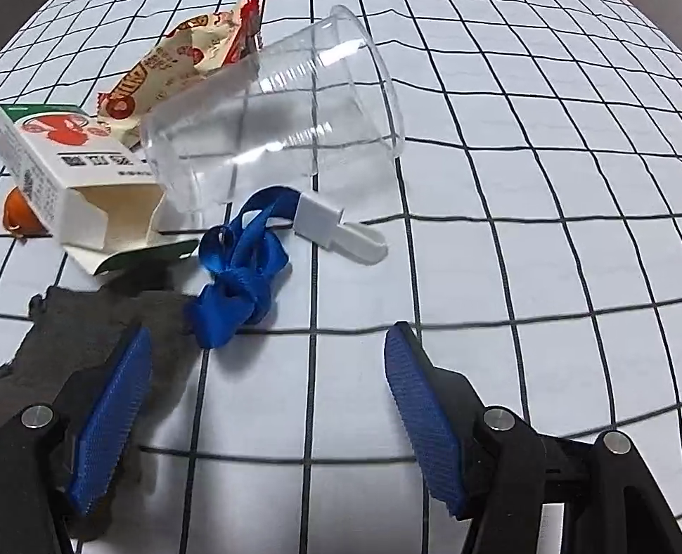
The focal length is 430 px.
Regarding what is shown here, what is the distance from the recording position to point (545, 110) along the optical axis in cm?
22.3

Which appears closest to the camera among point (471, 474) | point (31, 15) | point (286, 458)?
point (471, 474)

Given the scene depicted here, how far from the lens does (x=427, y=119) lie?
0.215m

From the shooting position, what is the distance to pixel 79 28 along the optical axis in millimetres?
296

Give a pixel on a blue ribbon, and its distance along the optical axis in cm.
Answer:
(237, 273), 14.7 cm

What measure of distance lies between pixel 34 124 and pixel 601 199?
10.90 inches

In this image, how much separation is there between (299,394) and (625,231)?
0.555 ft

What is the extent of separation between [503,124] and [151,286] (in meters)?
0.195

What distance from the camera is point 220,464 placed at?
5.19 inches

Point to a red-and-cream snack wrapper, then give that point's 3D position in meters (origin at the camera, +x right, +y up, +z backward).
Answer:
(188, 62), at (-0.069, 0.100, -0.174)

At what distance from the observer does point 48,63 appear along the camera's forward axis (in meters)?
0.266

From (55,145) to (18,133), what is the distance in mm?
23

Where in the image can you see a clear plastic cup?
(272, 111)

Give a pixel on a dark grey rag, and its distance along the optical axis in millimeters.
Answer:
(83, 336), 139 millimeters

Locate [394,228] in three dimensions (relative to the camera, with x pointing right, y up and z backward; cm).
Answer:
(2.2, 1.9, -17.8)

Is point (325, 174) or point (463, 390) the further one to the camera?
point (325, 174)

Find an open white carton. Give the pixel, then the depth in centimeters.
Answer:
(69, 174), 13.3 centimeters

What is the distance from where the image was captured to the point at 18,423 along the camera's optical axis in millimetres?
63

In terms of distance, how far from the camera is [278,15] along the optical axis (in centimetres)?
27.9

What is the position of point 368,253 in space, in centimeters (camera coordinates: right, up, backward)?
(1.1, 0.9, -16.9)

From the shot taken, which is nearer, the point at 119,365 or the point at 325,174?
the point at 119,365

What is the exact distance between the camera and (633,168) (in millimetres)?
202
